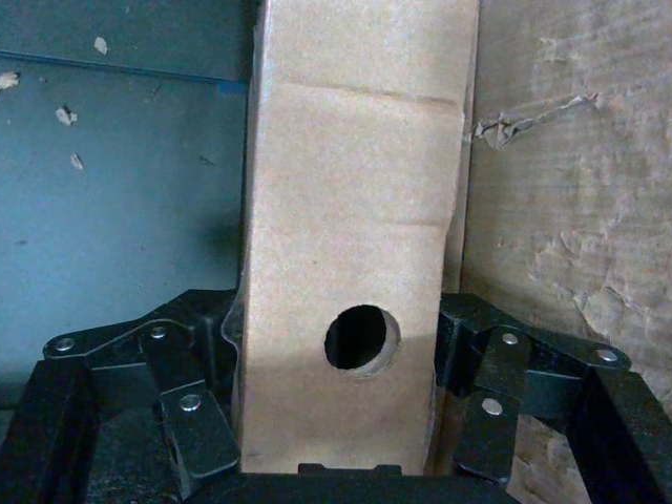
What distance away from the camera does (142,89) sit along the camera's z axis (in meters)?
0.220

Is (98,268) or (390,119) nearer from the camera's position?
(390,119)

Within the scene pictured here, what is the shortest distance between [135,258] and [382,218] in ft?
0.535

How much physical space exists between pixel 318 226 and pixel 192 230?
0.145 metres

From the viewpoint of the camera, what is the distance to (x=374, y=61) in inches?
4.58

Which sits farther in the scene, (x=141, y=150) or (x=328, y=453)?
(x=141, y=150)

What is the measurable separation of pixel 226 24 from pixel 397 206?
16.0 cm

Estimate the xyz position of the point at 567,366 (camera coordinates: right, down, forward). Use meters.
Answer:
(0.054, 0.027, 0.110)

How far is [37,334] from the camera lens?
0.221m

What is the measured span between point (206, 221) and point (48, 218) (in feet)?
0.254

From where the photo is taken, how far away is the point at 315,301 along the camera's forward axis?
0.378 feet

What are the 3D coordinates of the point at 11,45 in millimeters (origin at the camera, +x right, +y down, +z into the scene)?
(-148, -94, 197)

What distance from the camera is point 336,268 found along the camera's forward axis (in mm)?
116

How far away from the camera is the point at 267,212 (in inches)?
4.35

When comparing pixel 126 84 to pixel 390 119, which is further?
pixel 126 84

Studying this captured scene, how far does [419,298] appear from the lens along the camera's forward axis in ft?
0.406

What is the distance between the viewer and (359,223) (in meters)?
0.118

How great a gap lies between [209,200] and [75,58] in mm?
91

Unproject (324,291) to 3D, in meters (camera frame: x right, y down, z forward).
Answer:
(-0.003, 0.010, 0.116)

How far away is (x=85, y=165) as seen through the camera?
218 millimetres

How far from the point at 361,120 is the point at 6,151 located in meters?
0.188
